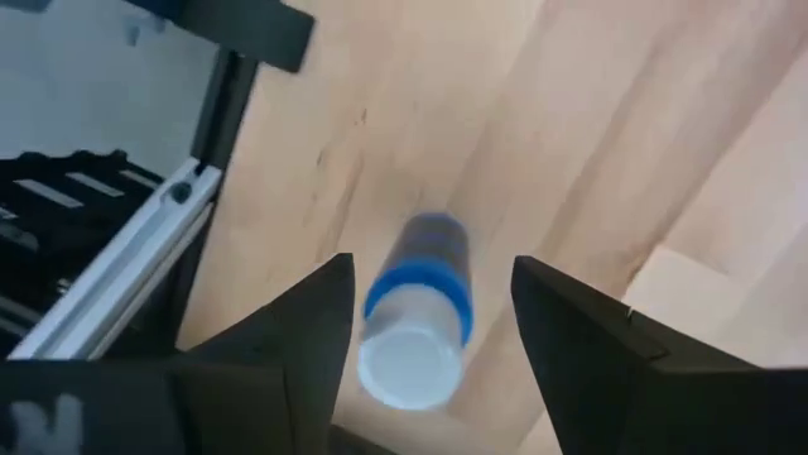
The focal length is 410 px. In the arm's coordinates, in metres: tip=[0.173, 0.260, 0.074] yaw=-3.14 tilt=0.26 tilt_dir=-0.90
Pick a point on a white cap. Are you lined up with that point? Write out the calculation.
White cap: pixel (417, 315)
Going straight down, the gripper lands at: (440, 299)
Gap right in the picture ~ -0.004 m
Gap up in the picture ~ 0.002 m
Picture right, in the arm's axes = (cos(yaw), sin(yaw)) = (cos(-3.14), sin(-3.14)) = (-1.000, -0.002)
Picture up, in the arm's axes = (-sin(yaw), cos(yaw)) = (0.002, -1.000)
Move = gap right * picture right + gap up * picture up = -0.004 * (-1.000, -0.002) + 0.002 * (0.002, -1.000) = (0.004, -0.002) m
Goal = tip + move = (0.173, 0.260) + (0.004, -0.002) = (0.177, 0.258) m
Distance to move = sqrt(0.004**2 + (-0.002)**2) = 0.004 m
Lined up (within 0.02 m)? 0.004 < 0.02, so yes
